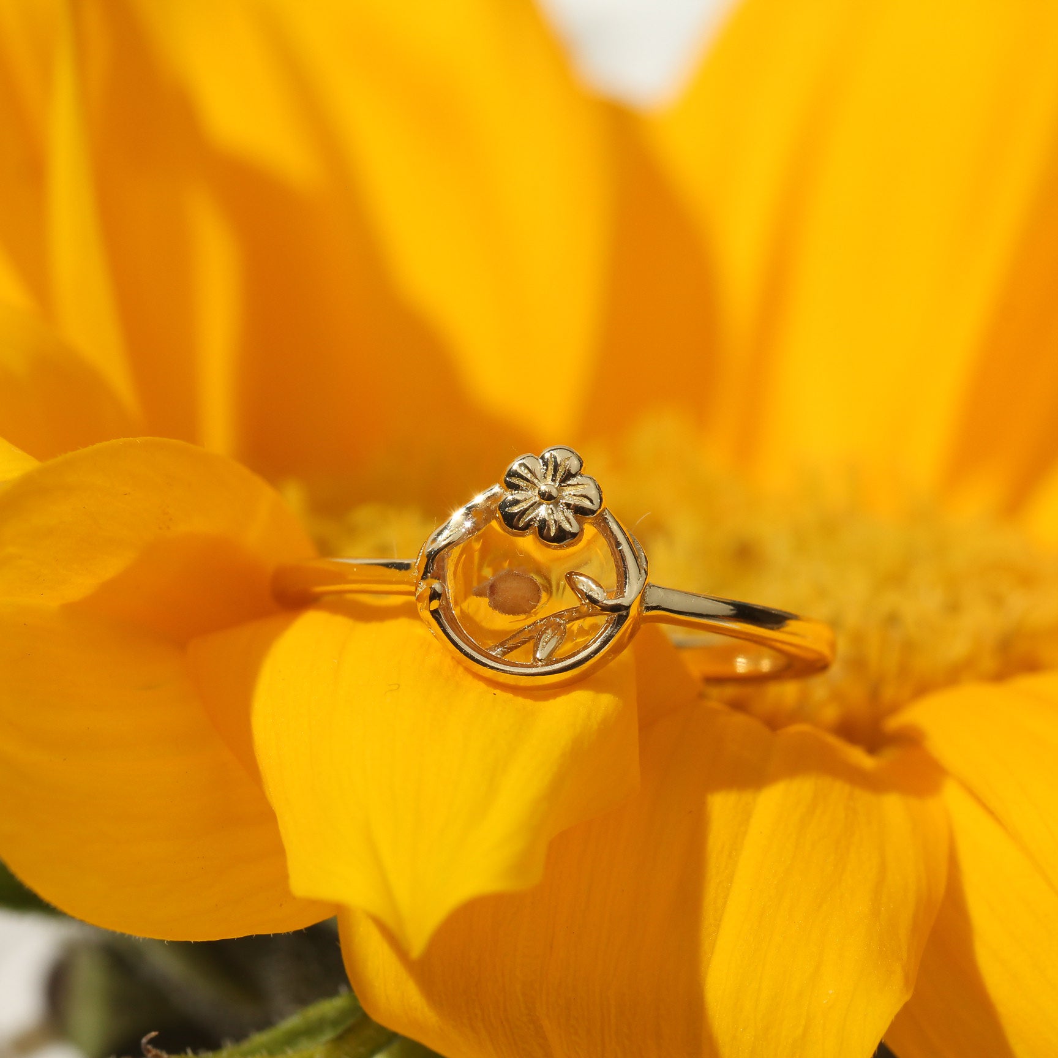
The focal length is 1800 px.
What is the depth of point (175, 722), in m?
0.059
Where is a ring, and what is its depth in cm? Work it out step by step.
Location: (561, 591)
Edge pixels: (277, 569), (832, 641)
Size in the image = sqrt((832 - 277)**2 + (641 - 569)**2) = 560 px
True size ~ 2.1 cm
Depth = focal length * true size / size in the image = 1800 * 2.1 / 560 = 6.8 cm
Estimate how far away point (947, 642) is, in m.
0.087
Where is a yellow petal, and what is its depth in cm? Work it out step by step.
Location: (425, 768)
Edge pixels: (257, 749), (632, 790)
Size in the image = sqrt((632 - 257)**2 + (790 - 749)**2) = 377 px
True size ~ 1.2 cm
Depth = focal length * true size / size in the image = 1800 * 1.2 / 377 = 5.7 cm
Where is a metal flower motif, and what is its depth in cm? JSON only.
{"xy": [549, 495], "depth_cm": 6.8}
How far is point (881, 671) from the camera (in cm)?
8.5
